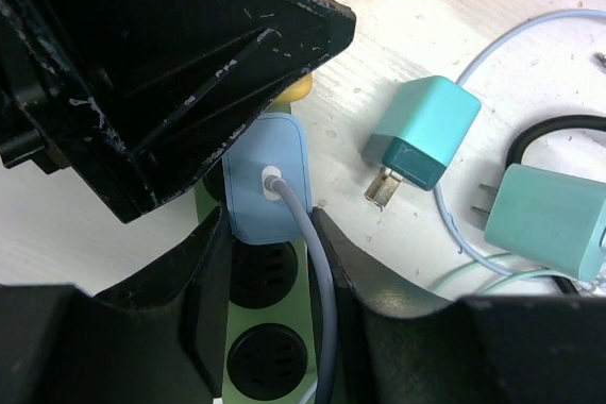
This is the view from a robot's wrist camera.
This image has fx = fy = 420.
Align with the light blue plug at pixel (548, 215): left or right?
right
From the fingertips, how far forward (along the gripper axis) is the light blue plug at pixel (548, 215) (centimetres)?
1.8
